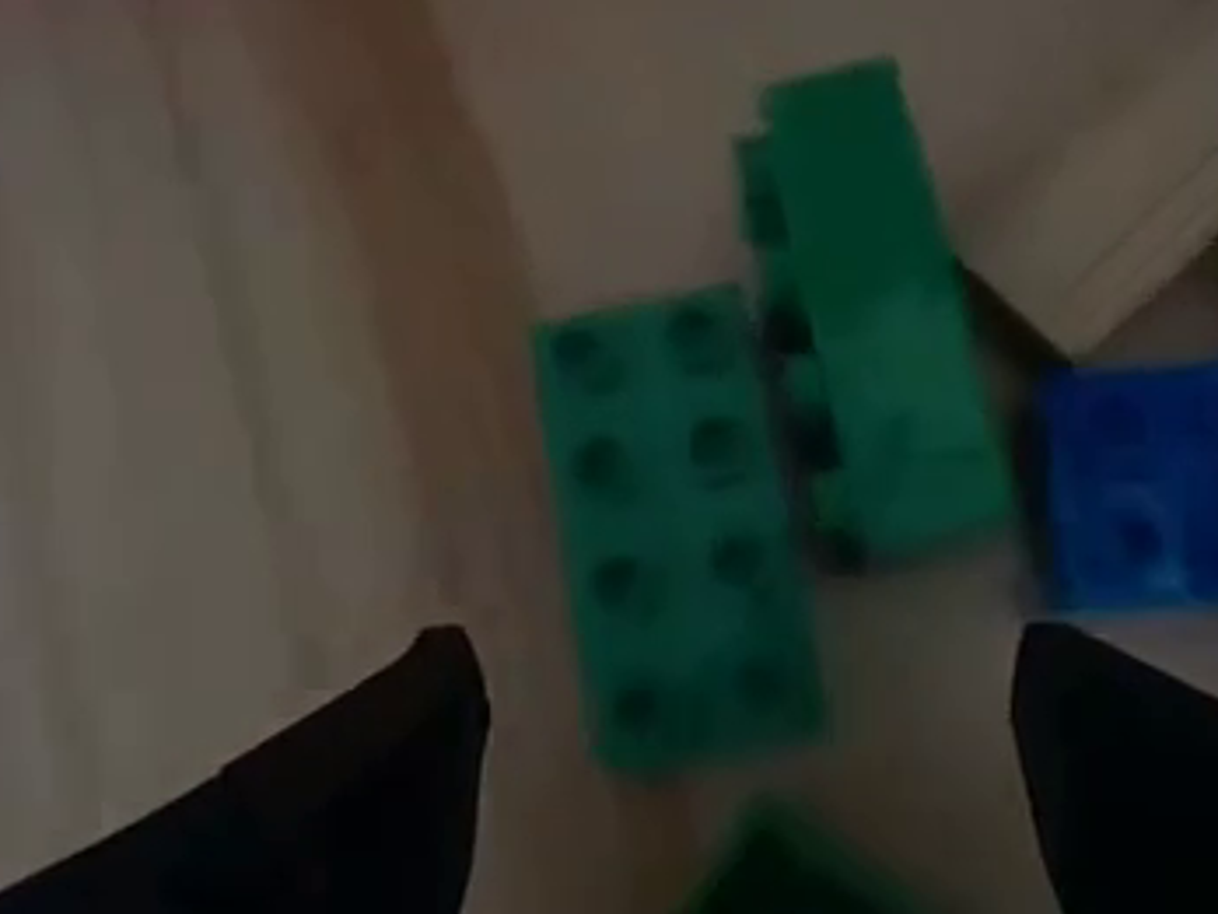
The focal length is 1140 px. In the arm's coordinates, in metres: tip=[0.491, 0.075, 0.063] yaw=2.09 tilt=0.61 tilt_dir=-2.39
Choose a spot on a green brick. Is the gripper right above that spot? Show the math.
Green brick: pixel (670, 527)
Going straight down, the gripper lands at: (796, 708)
Gap right in the image ~ -0.017 m
Gap up in the image ~ 0.023 m
Image right, in the arm's axes = (cos(yaw), sin(yaw)) = (cos(2.09), sin(2.09)) = (-0.496, 0.868)
Image up, in the arm's axes = (-sin(yaw), cos(yaw)) = (-0.868, -0.496)
Move = gap right * image right + gap up * image up = -0.017 * (-0.496, 0.868) + 0.023 * (-0.868, -0.496) = (-0.012, -0.026) m
Target = tip + move = (0.491, 0.075) + (-0.012, -0.026) = (0.479, 0.049) m
Distance to move = sqrt((-0.012)**2 + (-0.026)**2) = 0.029 m
Lined up (within 0.02 m)? 0.029 >= 0.02, so no
